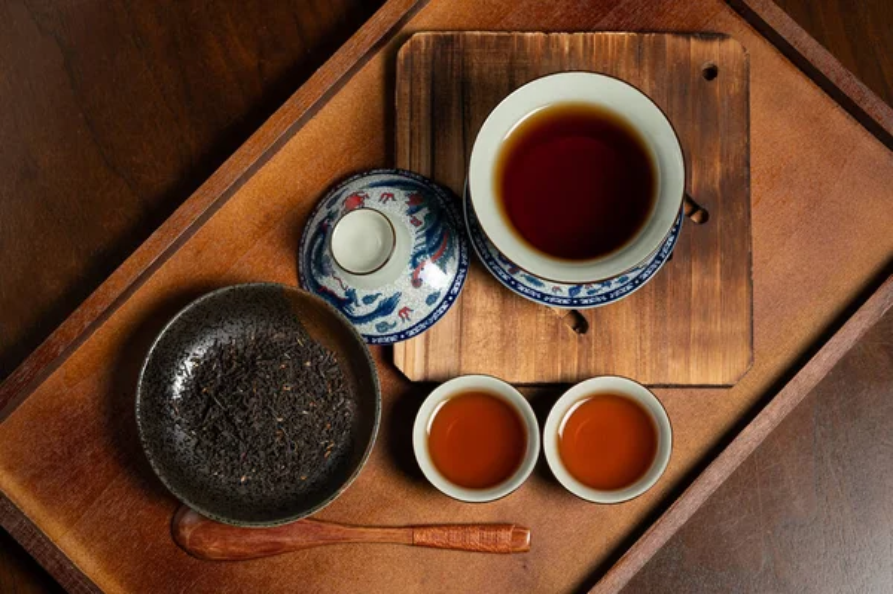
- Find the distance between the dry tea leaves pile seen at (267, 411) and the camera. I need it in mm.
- Somewhere near 669 millimeters.
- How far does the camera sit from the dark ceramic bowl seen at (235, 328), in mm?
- 678 millimeters.
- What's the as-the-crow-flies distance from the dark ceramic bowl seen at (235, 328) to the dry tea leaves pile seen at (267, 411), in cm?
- Somewhere around 4.5 centimeters.
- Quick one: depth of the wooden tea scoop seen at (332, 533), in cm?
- The wooden tea scoop seen at (332, 533) sits about 66.4 centimeters away.
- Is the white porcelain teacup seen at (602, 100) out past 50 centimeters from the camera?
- Yes.
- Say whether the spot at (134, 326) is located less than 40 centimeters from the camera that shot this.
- No.
